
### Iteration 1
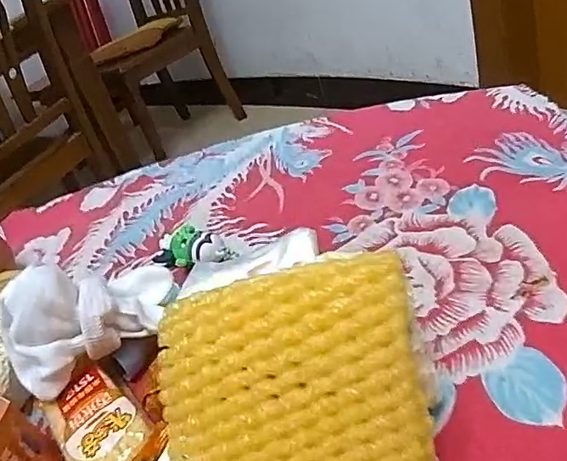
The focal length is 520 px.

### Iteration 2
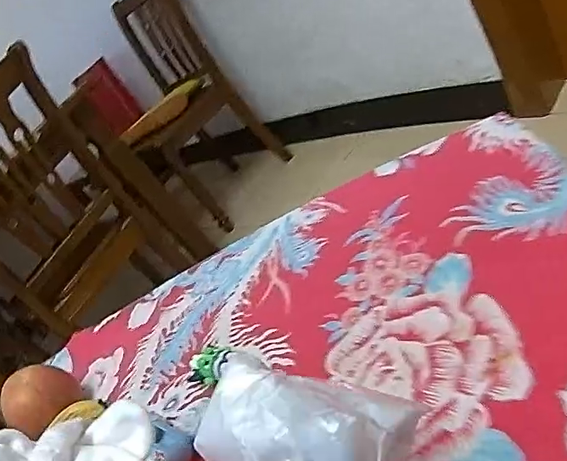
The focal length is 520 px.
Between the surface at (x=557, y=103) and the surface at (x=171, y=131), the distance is 1203 mm.
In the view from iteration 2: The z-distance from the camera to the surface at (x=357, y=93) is 1740 mm.
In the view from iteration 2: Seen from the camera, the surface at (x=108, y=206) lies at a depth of 1239 mm.
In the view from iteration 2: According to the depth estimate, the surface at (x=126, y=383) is 408 mm from the camera.
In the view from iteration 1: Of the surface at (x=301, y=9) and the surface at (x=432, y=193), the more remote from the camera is the surface at (x=301, y=9).
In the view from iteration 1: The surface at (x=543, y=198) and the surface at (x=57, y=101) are 1133 mm apart.
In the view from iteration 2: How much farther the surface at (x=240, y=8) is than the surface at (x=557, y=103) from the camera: 363 mm.
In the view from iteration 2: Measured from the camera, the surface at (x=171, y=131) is 1701 mm away.
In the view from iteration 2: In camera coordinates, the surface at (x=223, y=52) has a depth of 1930 mm.
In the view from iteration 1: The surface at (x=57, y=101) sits 1128 mm from the camera.
